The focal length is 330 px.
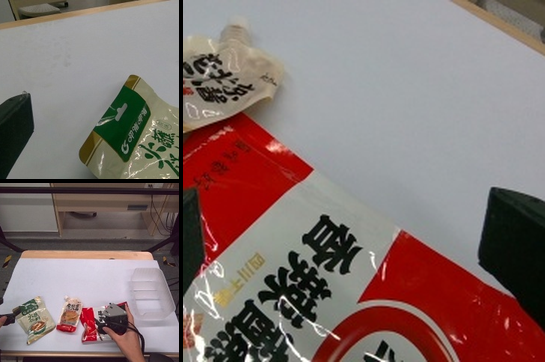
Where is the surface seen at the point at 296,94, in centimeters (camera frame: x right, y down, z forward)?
(-4.7, -6.0, 22.2)

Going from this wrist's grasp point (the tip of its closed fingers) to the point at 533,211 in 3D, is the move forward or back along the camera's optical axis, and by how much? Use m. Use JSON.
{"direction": "back", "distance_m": 0.026}

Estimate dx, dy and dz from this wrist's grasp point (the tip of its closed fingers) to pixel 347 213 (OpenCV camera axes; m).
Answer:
(0.000, 0.011, 0.061)

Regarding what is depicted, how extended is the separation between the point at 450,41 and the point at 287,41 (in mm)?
167

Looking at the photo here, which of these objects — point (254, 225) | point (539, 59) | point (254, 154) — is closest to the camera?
point (254, 225)

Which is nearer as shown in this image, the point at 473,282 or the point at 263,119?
the point at 473,282

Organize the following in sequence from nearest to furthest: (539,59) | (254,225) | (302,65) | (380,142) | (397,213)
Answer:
(254,225)
(397,213)
(380,142)
(302,65)
(539,59)

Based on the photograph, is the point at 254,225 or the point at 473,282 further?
the point at 473,282

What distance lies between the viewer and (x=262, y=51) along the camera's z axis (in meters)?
0.221

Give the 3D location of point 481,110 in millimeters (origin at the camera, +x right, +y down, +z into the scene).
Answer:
(92, -56, 279)

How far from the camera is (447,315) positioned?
0.519 feet

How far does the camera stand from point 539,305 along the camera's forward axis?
84mm

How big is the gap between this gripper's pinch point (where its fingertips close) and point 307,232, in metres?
0.048

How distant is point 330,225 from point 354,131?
80 millimetres

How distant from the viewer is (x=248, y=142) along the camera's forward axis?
0.559ft

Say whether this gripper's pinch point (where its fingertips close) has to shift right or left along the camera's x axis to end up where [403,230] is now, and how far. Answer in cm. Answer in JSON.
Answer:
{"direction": "right", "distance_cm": 2.9}

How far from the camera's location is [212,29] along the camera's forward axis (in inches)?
9.28

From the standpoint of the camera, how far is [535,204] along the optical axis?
0.091 metres

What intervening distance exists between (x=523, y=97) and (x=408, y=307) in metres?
0.237

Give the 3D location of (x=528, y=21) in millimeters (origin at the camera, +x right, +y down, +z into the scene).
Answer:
(774, -759, 1689)

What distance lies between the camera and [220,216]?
13.3cm

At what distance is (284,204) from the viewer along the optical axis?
0.153 m

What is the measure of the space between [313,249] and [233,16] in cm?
21.4

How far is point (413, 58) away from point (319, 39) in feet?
0.276

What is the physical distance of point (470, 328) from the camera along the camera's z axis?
0.157 metres

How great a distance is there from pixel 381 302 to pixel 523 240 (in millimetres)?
82

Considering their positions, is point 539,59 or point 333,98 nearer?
point 333,98
